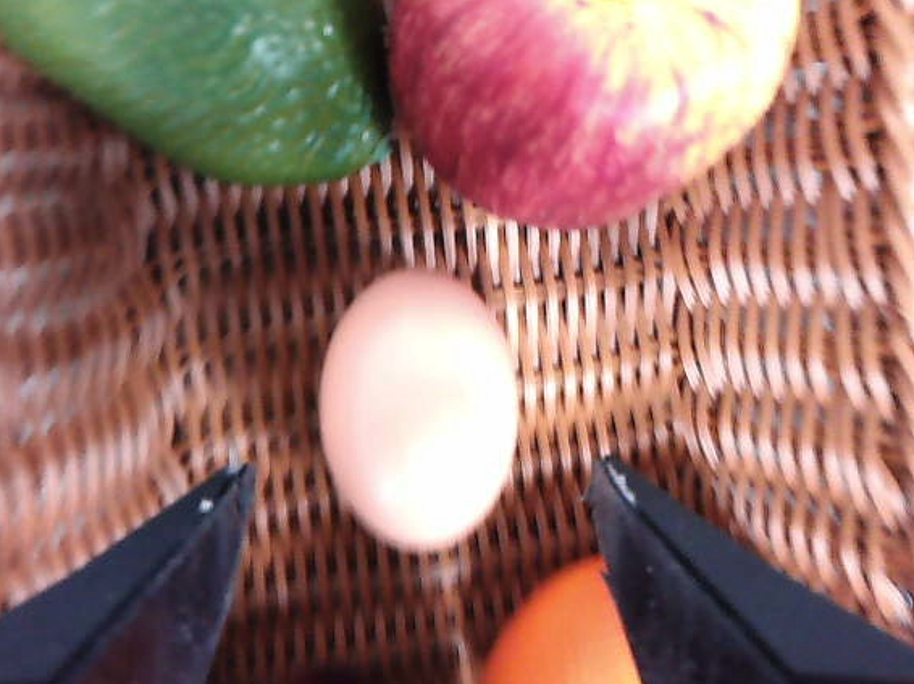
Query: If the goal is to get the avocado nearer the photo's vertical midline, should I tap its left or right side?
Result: Left
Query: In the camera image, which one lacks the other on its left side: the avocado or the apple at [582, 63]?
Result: The avocado
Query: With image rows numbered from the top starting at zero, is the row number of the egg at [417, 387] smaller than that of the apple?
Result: No
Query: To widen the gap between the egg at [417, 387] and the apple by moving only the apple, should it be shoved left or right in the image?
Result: Right
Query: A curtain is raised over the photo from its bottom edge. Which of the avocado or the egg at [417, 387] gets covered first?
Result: The egg
